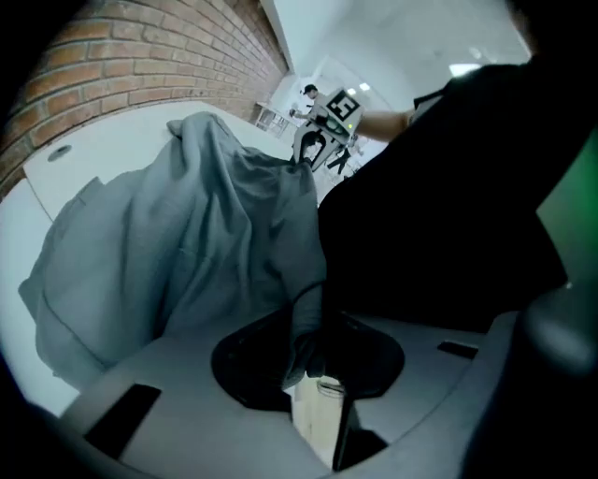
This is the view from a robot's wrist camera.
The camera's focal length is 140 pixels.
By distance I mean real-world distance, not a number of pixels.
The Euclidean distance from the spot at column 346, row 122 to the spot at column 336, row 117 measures 21 mm.
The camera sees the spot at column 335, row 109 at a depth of 217 mm.
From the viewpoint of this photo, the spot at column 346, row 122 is 226 mm away.
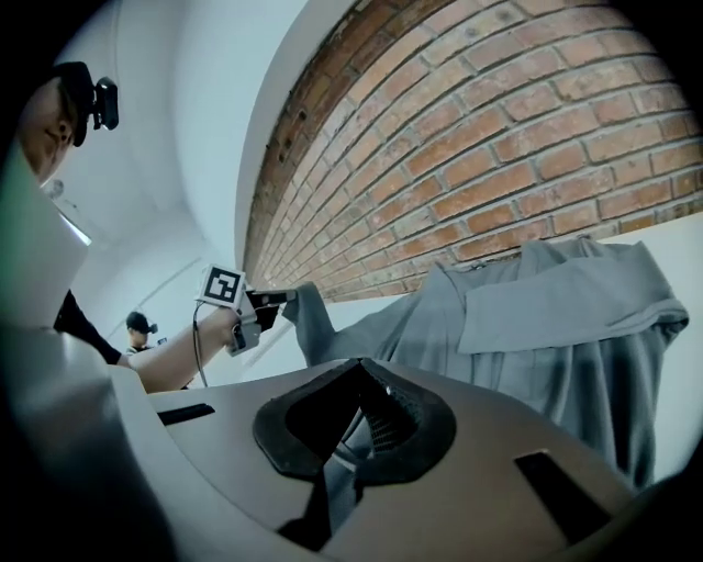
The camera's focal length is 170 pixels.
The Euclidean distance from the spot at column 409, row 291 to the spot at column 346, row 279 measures 289 mm.
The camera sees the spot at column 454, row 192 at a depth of 312 mm.
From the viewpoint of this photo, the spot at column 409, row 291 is 562 mm away.
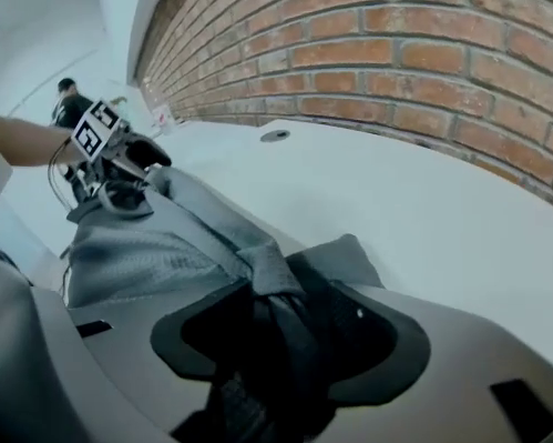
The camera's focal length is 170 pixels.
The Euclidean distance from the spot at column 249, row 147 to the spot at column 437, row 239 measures 340 mm.
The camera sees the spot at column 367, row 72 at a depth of 217 mm.
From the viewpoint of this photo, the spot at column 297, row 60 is 284 mm away.
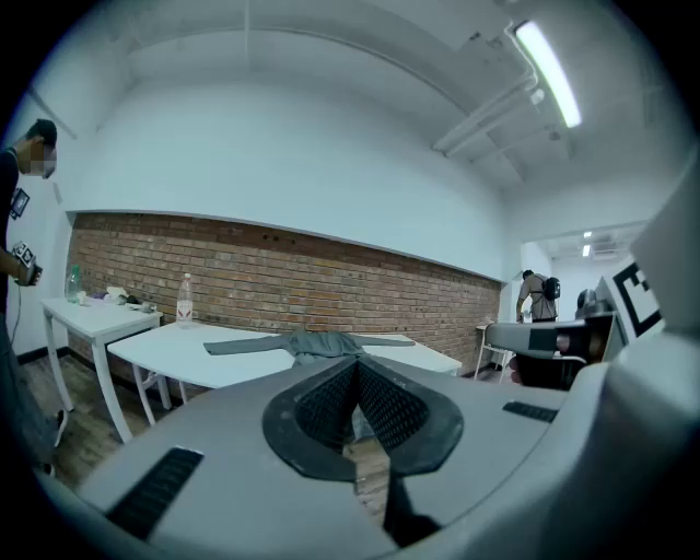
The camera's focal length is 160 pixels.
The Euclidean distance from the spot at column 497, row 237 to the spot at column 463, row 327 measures 1436 mm.
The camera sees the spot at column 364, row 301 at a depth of 1282 mm.
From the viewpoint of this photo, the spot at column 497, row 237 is 1938 mm away.
